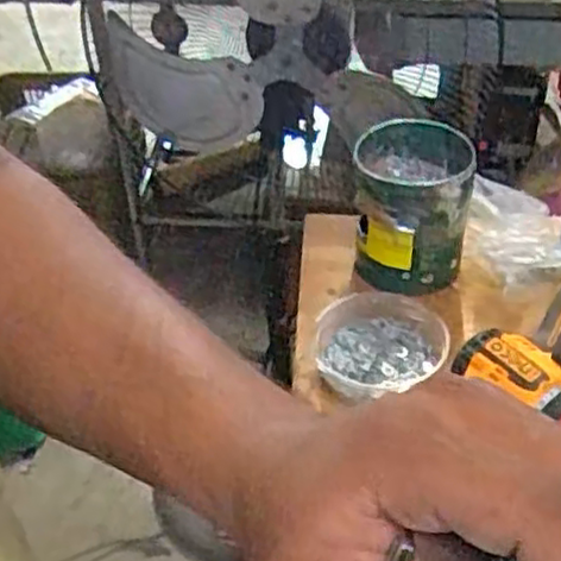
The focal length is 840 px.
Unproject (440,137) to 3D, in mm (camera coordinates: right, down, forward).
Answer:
(154, -137, 792)

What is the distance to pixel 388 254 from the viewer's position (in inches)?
30.63

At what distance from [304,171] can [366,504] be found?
1.94 m

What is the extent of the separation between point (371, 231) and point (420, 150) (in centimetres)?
10.0

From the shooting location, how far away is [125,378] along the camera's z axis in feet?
1.03

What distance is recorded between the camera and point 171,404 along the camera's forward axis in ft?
0.98

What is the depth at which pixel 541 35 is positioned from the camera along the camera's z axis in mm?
1581

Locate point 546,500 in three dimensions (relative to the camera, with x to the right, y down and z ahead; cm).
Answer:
(6.0, 5.0, 18.2)

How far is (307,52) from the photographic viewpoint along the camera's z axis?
96.7 centimetres

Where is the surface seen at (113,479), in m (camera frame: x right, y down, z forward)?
(-0.317, 0.389, 1.686)

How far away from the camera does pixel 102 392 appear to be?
12.48 inches

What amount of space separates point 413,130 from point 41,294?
20.74 inches

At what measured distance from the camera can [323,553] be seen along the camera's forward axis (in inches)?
8.45

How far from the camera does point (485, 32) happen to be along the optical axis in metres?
1.61

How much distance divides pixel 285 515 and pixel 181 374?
88 mm

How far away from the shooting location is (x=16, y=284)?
353 millimetres
